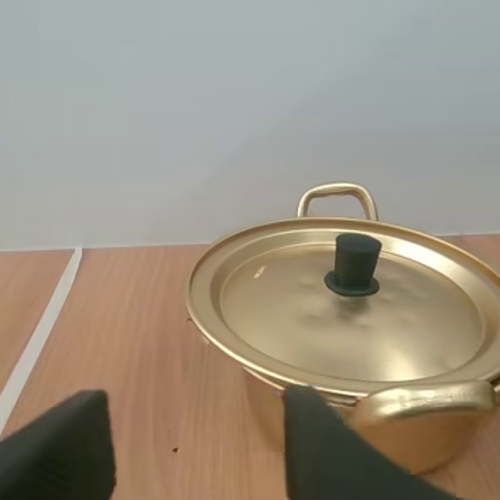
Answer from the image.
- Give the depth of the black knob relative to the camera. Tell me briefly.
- Roughly 26.7 centimeters.
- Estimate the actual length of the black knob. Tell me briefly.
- Estimated 3.2 centimeters.
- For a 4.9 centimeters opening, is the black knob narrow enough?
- Yes.
